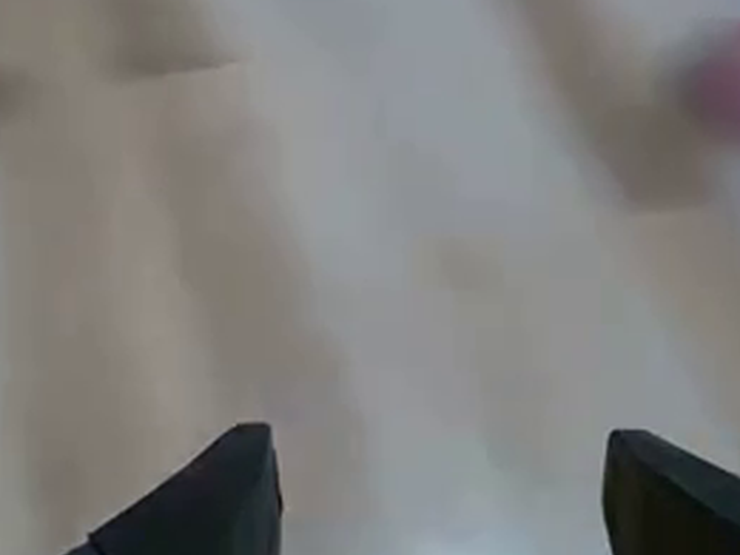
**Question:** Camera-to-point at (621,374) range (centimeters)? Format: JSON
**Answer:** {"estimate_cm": 24.5}

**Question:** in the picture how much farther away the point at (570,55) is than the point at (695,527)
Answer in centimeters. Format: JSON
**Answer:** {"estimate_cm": 22.6}

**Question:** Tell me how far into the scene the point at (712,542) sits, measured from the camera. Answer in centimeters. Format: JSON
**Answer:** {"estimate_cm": 7.8}

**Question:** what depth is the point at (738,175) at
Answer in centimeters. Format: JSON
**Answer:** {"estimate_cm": 28.5}

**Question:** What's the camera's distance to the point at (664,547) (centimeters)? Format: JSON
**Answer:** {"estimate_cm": 8.8}

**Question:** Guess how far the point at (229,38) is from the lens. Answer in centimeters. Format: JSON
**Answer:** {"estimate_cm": 29.5}

